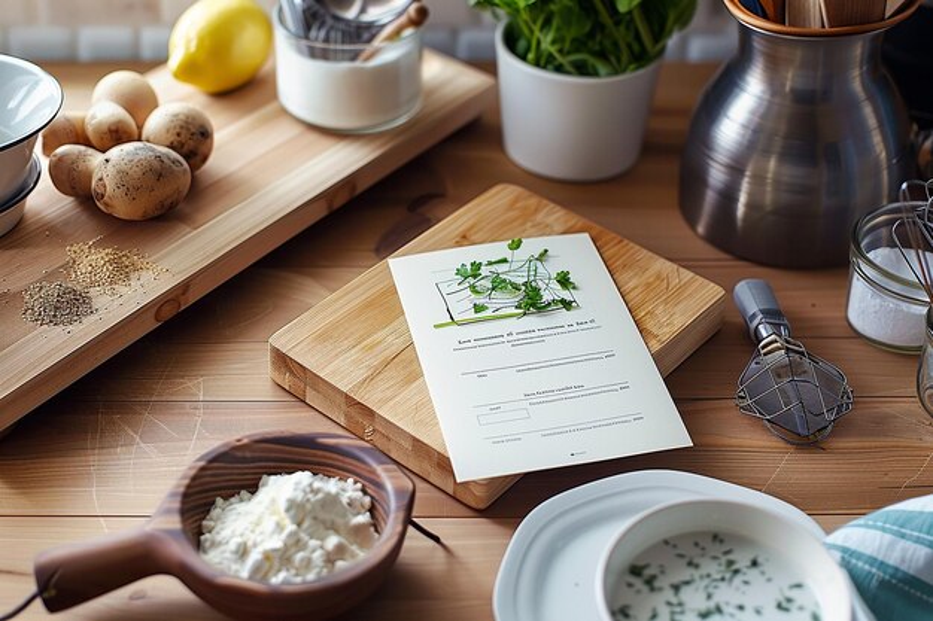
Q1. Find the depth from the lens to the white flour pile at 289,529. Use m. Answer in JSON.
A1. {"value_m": 1.06}

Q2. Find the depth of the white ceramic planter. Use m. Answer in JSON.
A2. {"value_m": 1.41}

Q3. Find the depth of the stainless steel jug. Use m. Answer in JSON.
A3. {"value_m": 1.31}

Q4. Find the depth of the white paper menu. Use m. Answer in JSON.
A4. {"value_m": 1.23}

